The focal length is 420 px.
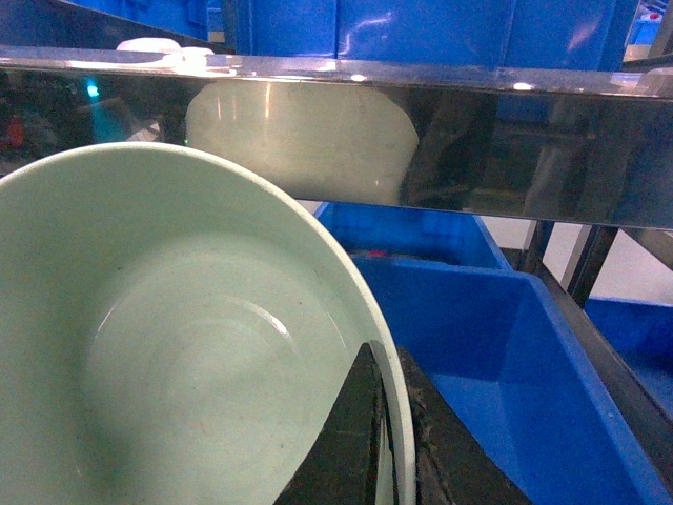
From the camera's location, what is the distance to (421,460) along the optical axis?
6.9 centimetres

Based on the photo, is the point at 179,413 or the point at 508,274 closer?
the point at 179,413

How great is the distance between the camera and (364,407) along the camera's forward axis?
7.4 cm

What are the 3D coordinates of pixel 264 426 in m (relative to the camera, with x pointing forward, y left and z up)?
(0.115, 0.022, -0.046)

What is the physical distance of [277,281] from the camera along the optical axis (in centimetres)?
11.2

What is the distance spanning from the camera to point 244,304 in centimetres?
11.7

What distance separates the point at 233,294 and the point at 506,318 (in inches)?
19.36

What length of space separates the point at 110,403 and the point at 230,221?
0.065 meters

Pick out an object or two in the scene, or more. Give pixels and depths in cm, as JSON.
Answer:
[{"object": "green bowl", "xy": [158, 358], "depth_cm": 12.0}]

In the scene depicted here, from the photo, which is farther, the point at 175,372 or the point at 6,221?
the point at 175,372

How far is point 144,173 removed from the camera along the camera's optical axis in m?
0.095

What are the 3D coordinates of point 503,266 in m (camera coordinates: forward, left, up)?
(0.615, -0.233, -0.009)

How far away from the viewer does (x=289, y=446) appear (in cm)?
11.1

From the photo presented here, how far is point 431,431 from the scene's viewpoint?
70 mm

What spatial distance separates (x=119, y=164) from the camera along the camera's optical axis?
9.3 cm

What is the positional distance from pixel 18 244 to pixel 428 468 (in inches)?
4.12

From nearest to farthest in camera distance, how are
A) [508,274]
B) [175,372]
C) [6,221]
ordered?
1. [6,221]
2. [175,372]
3. [508,274]

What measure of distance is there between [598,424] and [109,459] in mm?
329
